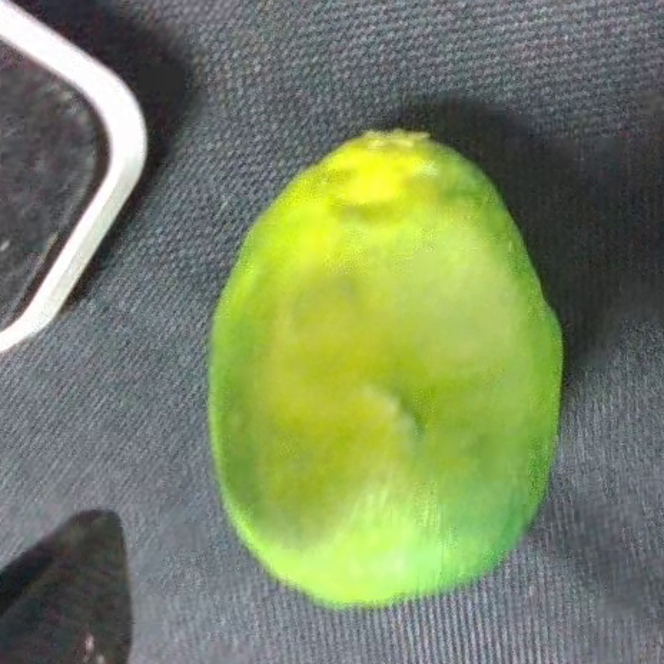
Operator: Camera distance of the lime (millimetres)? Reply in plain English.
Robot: Estimated at 129 millimeters.
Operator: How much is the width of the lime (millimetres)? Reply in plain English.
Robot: I'd say 59 millimeters.
